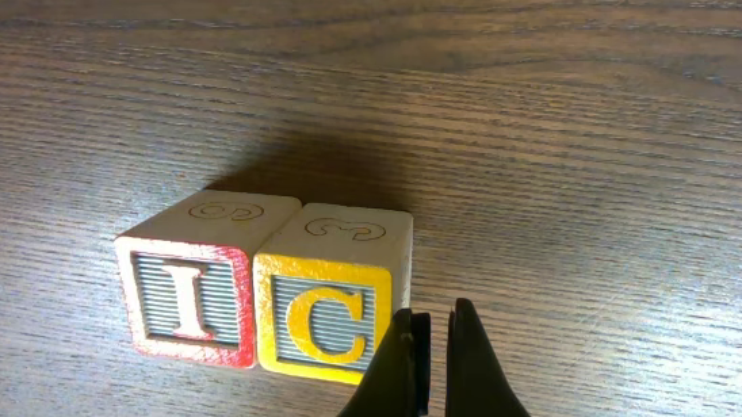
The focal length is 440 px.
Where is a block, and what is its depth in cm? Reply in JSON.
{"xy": [186, 252], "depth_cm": 9.2}
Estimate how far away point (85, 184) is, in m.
0.124
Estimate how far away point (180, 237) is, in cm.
9.3
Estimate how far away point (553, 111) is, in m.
0.103
